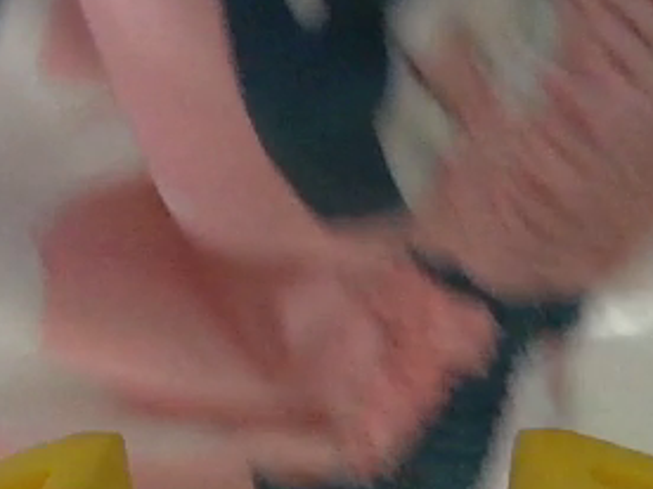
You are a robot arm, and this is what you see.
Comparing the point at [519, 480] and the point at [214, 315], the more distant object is the point at [214, 315].
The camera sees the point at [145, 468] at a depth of 0.135 m.
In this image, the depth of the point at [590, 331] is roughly 0.123 m.
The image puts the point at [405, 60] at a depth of 0.106 m.
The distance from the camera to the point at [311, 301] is 0.124 m.
